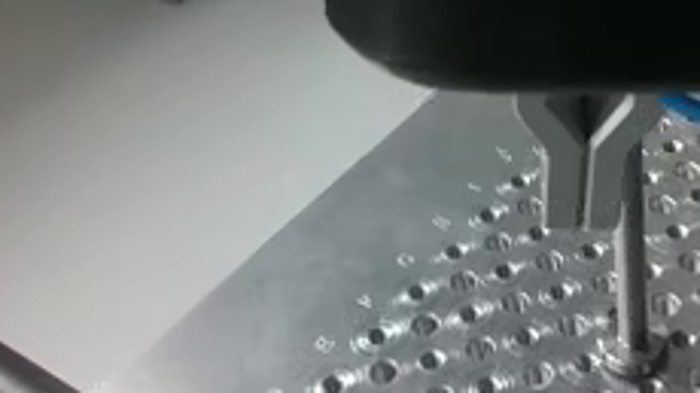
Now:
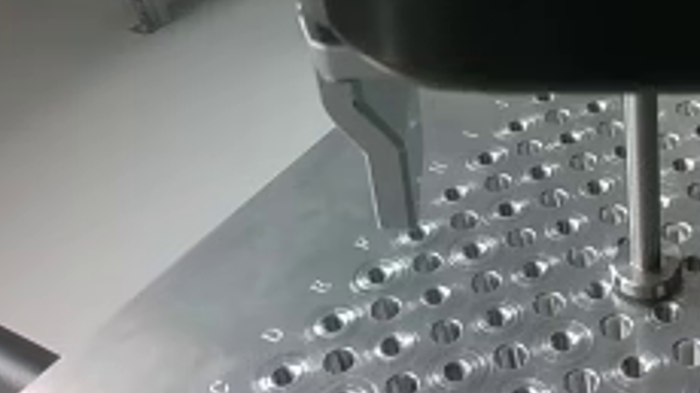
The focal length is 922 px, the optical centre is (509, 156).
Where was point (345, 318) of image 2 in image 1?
[345, 380]
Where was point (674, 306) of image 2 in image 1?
[658, 384]
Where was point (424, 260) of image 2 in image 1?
[422, 322]
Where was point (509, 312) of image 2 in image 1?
[501, 382]
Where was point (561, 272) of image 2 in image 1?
[552, 342]
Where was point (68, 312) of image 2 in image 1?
[94, 282]
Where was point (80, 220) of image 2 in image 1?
[107, 192]
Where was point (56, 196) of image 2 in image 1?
[84, 166]
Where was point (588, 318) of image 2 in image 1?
out of view
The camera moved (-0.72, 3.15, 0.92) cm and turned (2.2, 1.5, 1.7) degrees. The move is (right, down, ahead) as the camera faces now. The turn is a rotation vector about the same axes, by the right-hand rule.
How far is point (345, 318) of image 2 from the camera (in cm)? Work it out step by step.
Same point in image 1: (345, 380)
Lens distortion: small
Without the rotation = (345, 380) rotated by (-2.2, -1.5, -1.7) degrees = (326, 424)
Shift in y = 424 − 318 = 106 px
Pixels from centre = 424 − 156 = 268 px
Depth = (focal length × move down − pixels from centre × move ahead) ÷ shift = (922 × 3.15 − 268 × 0.92) ÷ 106 = (2904.3 − 246.56) ÷ 106 = 2657.74 ÷ 106 = 25.1 cm
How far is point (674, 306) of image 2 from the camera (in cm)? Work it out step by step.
Same point in image 1: (658, 384)
Lens distortion: small
Without the rotation = (658, 384) rotated by (-2.2, -1.5, -1.7) degrees = (642, 417)
Shift in y = 417 − 306 = 111 px
Pixels from centre = 417 − 156 = 261 px
Depth = (focal length × move down − pixels from centre × move ahead) ÷ shift = (922 × 3.15 − 261 × 0.92) ÷ 111 = (2904.3 − 240.12) ÷ 111 = 2664.18 ÷ 111 = 24.0 cm
